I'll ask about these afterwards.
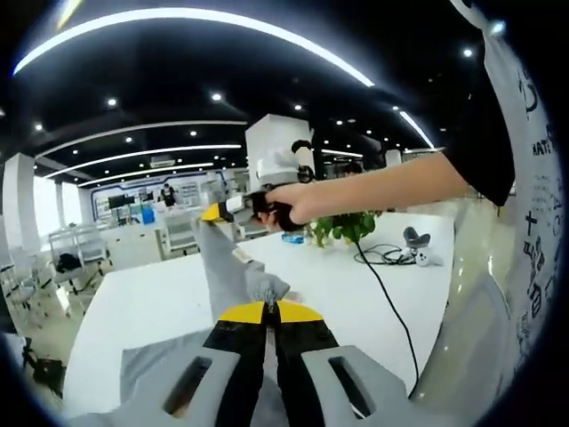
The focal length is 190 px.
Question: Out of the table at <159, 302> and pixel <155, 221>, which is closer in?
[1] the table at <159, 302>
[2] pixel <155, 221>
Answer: [1]

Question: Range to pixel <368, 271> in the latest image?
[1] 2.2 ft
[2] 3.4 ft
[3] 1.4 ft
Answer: [1]

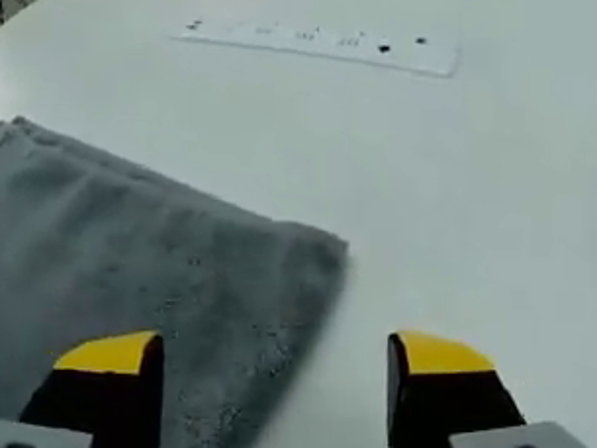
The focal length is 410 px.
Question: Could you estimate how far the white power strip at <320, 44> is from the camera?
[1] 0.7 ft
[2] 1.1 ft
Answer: [2]

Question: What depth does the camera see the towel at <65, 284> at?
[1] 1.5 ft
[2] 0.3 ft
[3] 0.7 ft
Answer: [3]

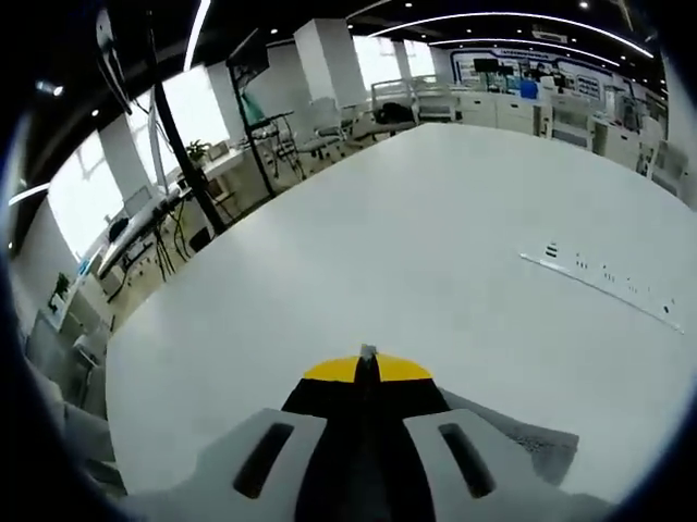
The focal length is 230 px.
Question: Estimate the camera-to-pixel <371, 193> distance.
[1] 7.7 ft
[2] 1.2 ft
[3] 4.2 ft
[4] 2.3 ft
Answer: [2]

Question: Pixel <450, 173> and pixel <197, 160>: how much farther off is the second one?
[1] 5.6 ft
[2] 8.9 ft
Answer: [1]

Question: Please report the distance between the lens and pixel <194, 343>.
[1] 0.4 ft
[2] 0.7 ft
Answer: [2]

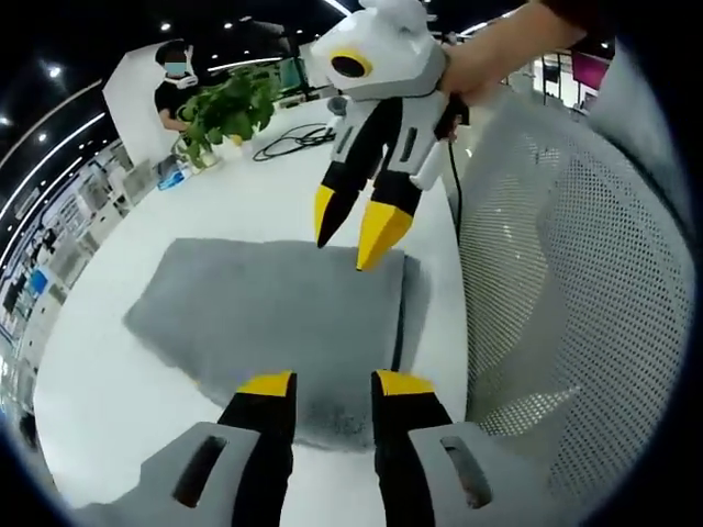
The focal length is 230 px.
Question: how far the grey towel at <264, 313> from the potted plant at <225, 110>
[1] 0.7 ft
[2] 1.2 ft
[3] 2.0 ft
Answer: [3]

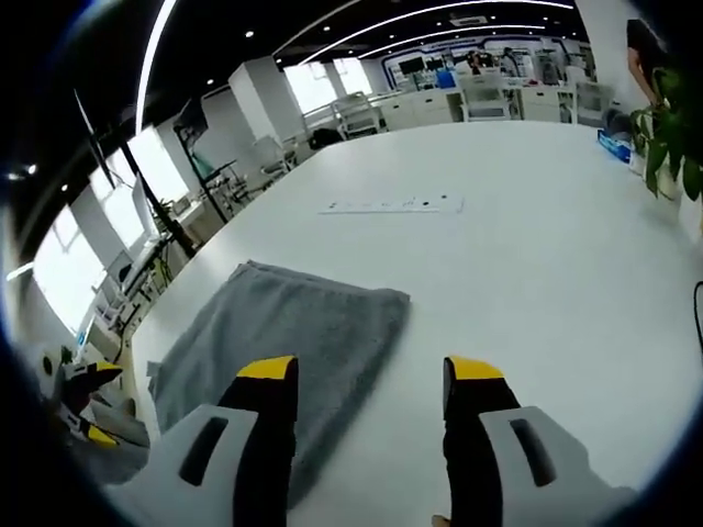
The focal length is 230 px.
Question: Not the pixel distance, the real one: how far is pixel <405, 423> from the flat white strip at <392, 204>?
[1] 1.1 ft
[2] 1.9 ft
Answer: [1]

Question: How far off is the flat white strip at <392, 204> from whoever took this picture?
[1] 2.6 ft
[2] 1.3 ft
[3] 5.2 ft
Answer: [2]

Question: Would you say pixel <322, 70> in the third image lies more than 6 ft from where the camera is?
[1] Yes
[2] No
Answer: [1]

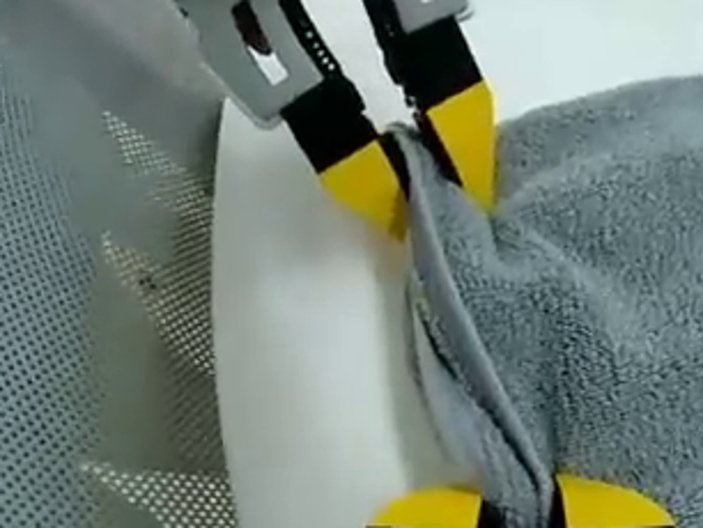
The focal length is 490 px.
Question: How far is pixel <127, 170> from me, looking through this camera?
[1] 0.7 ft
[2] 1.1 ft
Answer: [1]

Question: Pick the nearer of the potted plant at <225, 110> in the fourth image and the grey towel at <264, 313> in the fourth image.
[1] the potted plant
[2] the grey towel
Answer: [2]

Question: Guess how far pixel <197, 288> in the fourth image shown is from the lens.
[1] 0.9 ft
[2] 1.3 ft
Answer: [1]

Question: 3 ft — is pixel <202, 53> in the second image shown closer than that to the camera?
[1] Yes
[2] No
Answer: [1]

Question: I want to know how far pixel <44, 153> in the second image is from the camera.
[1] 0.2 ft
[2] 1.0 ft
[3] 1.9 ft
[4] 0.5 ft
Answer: [2]

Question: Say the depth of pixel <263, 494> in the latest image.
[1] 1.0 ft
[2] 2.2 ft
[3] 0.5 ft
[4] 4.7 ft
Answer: [3]

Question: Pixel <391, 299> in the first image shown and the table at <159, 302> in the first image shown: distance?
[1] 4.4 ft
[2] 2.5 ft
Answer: [2]

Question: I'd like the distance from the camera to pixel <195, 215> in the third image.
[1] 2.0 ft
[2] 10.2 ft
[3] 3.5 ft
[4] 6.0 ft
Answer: [4]

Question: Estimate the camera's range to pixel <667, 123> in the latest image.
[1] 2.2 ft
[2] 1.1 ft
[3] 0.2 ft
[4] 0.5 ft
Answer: [4]

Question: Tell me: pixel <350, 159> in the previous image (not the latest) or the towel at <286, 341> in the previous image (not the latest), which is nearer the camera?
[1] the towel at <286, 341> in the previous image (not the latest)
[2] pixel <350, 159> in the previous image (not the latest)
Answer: [1]

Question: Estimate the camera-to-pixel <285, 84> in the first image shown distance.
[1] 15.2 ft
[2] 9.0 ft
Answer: [2]

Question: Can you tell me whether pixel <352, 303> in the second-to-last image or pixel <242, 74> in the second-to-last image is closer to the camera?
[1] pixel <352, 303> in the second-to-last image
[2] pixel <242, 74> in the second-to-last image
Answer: [1]

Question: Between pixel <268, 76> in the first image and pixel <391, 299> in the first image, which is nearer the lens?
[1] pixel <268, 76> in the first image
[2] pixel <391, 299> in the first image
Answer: [2]

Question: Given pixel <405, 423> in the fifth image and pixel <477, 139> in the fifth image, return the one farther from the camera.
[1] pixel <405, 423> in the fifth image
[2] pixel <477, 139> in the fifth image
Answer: [2]

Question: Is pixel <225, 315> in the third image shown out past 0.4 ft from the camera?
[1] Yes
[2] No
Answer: [1]

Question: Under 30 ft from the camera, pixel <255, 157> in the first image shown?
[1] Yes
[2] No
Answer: [1]

